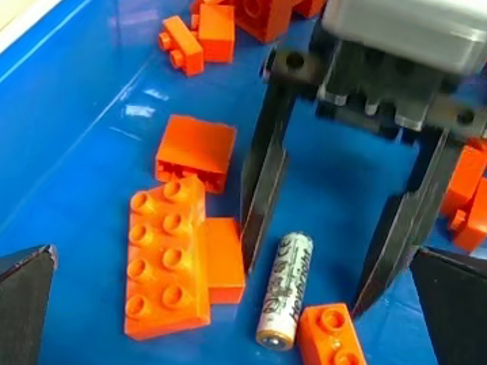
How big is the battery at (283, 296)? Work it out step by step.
Physical size ≈ 4.3 cm
Edge pixels: (272, 347), (298, 232)
Size in the image = √((298 − 272)² + (347 − 232)²) = 118 px
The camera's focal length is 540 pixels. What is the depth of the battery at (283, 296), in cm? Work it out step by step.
Distance from the camera = focal length × physical size / size in the image = 540 × 4.3 / 118 = 19.7 cm
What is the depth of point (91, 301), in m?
0.191
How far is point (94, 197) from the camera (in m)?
0.217
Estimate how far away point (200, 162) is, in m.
0.214
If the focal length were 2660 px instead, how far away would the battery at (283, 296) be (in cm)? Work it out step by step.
Distance from the camera = focal length × physical size / size in the image = 2660 × 4.3 / 118 = 96.9 cm
